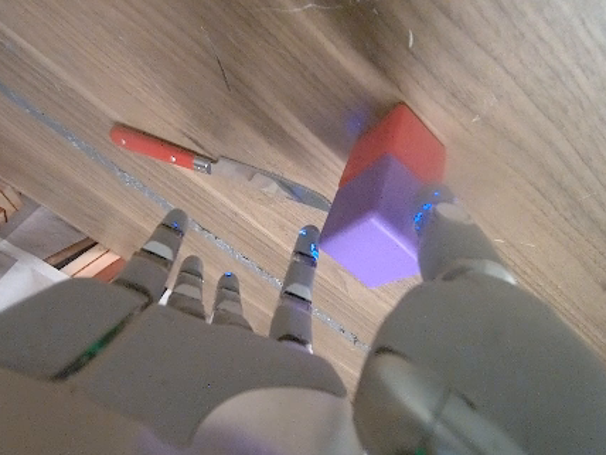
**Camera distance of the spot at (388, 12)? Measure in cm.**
15.8 centimeters

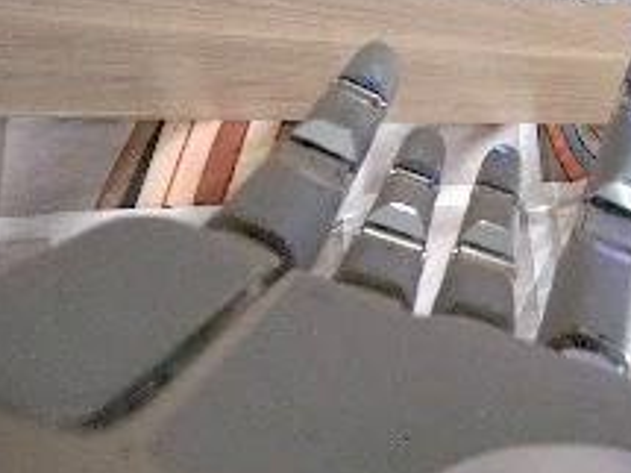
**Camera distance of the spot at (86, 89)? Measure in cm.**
53.6 centimeters

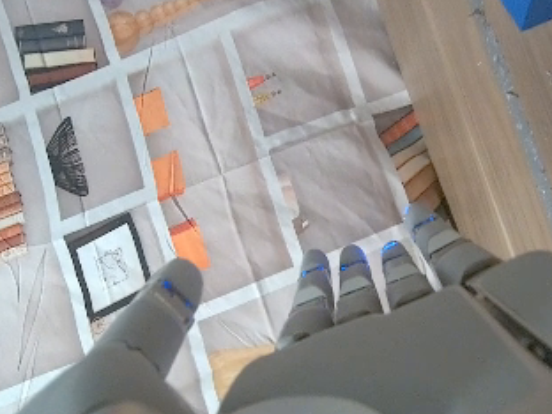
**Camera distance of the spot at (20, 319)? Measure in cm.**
57.4 centimeters

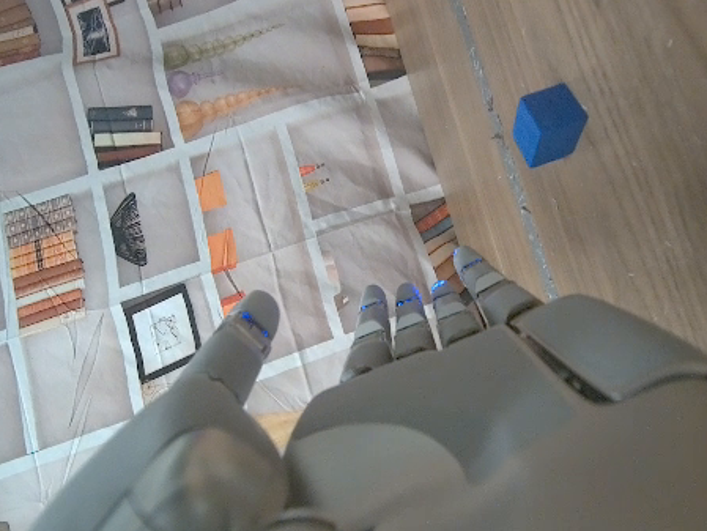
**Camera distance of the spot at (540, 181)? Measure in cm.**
22.3 centimeters

